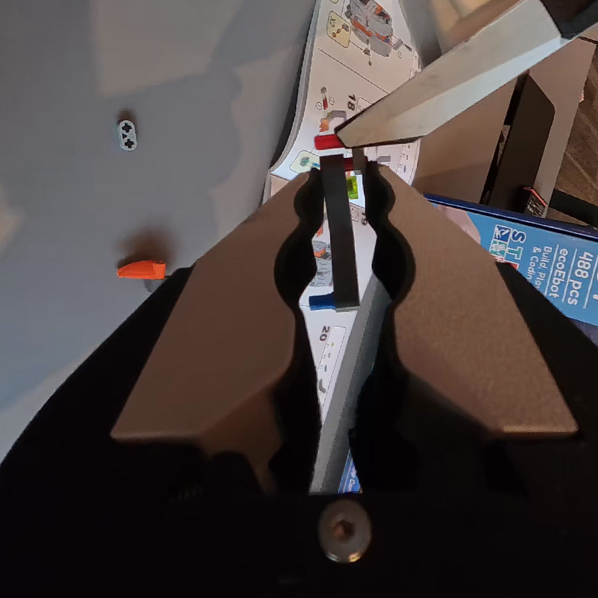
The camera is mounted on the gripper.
Camera distance of the surface at column 297, row 442?
a. 0.532 m
b. 0.351 m
Answer: b.
Can you tell how far the surface at column 271, row 438 is from the camera?
a. 0.036 m
b. 0.078 m
Answer: b.
what is distance of the surface at column 177, row 55 to the camera
a. 0.234 m
b. 0.542 m
c. 0.356 m
d. 0.824 m
Answer: a.
What's the camera's distance to the surface at column 329, row 42?
a. 0.277 m
b. 0.547 m
c. 0.140 m
Answer: a.
The surface at column 255, row 308 is how far from the camera?
a. 0.175 m
b. 0.044 m
c. 0.088 m
Answer: c.
What's the distance from my viewpoint to the surface at column 502, row 469?
a. 0.039 m
b. 0.064 m
Answer: b.
Estimate depth: the surface at column 130, row 440.
a. 0.164 m
b. 0.249 m
c. 0.108 m
d. 0.071 m
Answer: d.
Let me check the distance from the surface at column 329, row 42 to the surface at column 502, row 469.
a. 0.289 m
b. 0.135 m
Answer: a.
